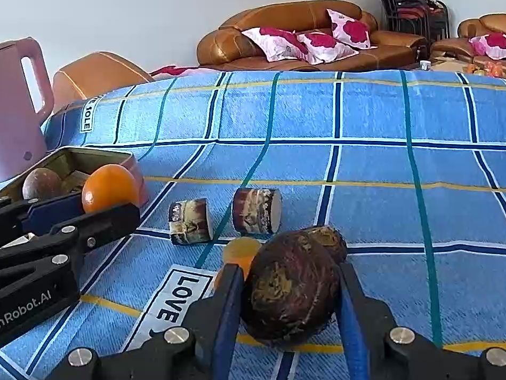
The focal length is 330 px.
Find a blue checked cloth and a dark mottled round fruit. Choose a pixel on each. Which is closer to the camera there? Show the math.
Blue checked cloth: at (419, 165), depth ≈ 29.8 cm
Dark mottled round fruit: at (291, 286), depth ≈ 10.2 cm
Compare the depths: 10.2 < 29.8
Answer: dark mottled round fruit
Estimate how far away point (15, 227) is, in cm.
14.0
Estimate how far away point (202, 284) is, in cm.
20.5
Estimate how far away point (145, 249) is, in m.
0.238
